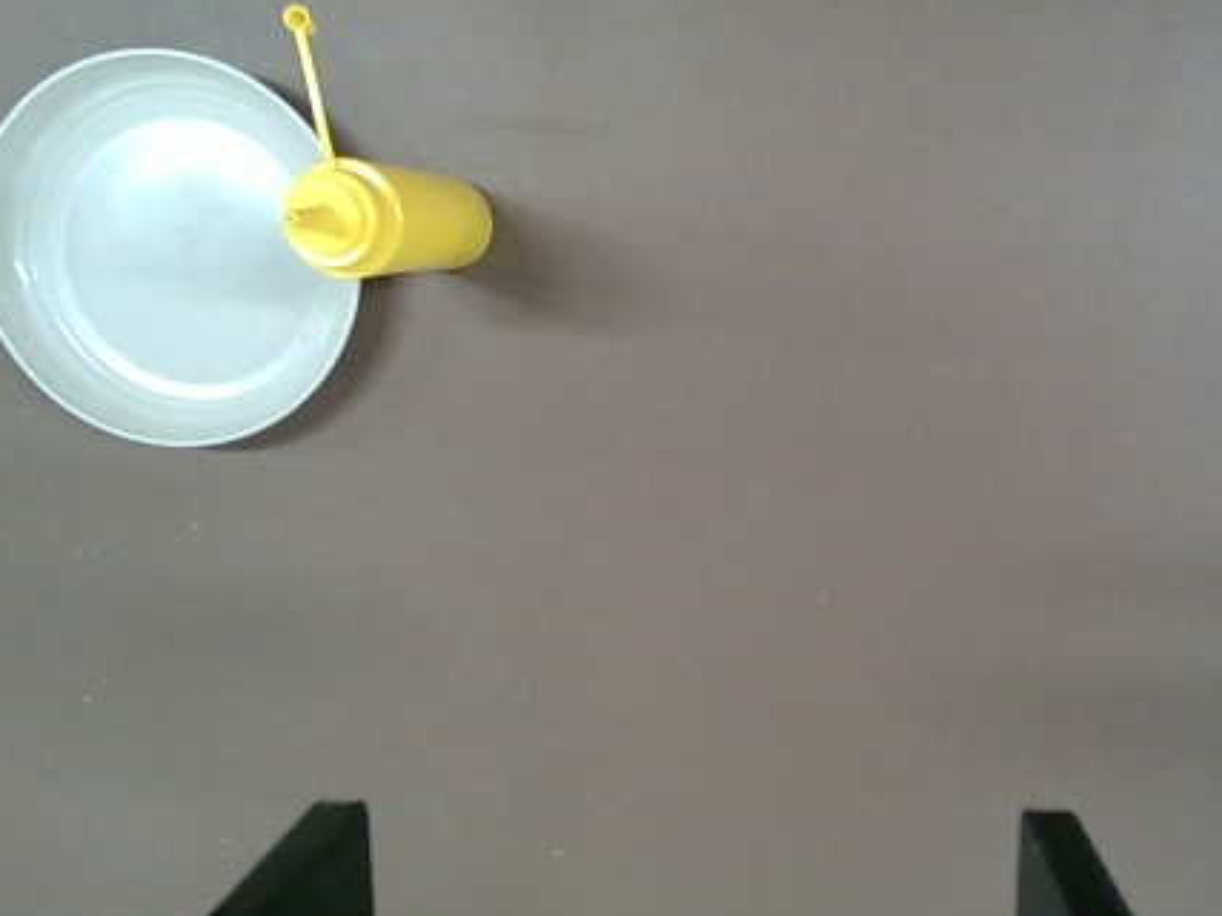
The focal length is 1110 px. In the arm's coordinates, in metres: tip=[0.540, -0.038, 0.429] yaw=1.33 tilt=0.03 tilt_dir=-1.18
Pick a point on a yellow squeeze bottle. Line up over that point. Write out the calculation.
Yellow squeeze bottle: pixel (359, 218)
Spot straight below the gripper: (766, 438)
Gap right in the image ≈ -0.152 m
Gap up in the image ≈ 0.107 m
Image right, in the arm's axes = (cos(yaw), sin(yaw)) = (cos(1.33), sin(1.33)) = (0.238, 0.971)
Image up, in the arm's axes = (-sin(yaw), cos(yaw)) = (-0.971, 0.238)
Move = gap right · image right + gap up · image up = -0.152 · (0.238, 0.971) + 0.107 · (-0.971, 0.238) = (-0.140, -0.122) m
Goal = tip + move = (0.540, -0.038) + (-0.140, -0.122) = (0.400, -0.160) m
Length of the move = √((-0.140)² + (-0.122)²) = 0.186 m
Lined up before moving (within 0.02 m)? 0.186 ≥ 0.02, so no
